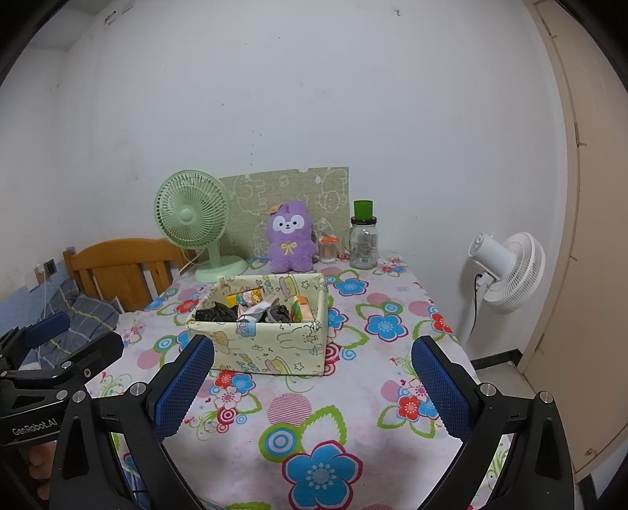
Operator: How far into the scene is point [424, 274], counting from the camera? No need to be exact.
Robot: 82 cm.
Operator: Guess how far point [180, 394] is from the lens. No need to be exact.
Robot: 7 cm.
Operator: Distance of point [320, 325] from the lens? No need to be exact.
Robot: 30 cm.
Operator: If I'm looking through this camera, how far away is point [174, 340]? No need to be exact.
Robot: 41 cm.
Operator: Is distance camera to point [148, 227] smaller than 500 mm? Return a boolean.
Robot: False
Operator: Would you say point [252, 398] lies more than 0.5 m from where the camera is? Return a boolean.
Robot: False
